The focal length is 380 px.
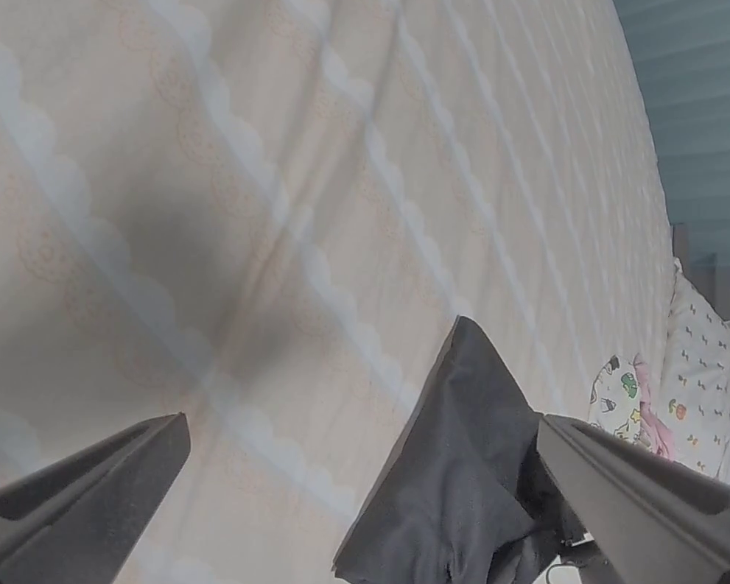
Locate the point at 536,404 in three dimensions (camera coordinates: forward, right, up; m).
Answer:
(0.390, 0.183, -0.124)

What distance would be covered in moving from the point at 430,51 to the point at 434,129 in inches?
2.39

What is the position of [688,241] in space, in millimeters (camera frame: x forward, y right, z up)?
(1444, 1500, 186)

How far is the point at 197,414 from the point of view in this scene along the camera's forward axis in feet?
0.514

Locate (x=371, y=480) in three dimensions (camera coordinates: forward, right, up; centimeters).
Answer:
(23.2, 0.4, -11.9)

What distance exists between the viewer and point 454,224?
0.885ft

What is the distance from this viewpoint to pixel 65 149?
0.111 meters

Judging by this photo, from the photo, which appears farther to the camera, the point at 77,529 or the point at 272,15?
the point at 272,15

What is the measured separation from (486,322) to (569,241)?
0.207 metres

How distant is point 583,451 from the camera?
7.5 centimetres

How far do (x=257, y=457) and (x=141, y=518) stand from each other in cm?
10.4

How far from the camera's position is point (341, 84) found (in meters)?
0.192

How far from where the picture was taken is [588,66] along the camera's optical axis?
0.509m

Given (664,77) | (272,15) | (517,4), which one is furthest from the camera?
(664,77)

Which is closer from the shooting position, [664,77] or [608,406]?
[608,406]

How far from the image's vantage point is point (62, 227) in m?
0.115

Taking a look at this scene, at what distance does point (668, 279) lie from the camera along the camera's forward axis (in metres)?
1.105

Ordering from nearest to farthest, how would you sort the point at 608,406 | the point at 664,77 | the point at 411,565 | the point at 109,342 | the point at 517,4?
the point at 109,342 < the point at 411,565 < the point at 517,4 < the point at 608,406 < the point at 664,77

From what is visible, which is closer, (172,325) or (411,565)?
(172,325)

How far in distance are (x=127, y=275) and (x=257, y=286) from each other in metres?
0.058

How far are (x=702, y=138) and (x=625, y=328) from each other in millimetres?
1108

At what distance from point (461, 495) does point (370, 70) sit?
0.956 ft

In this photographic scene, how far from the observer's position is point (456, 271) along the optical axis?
274 mm
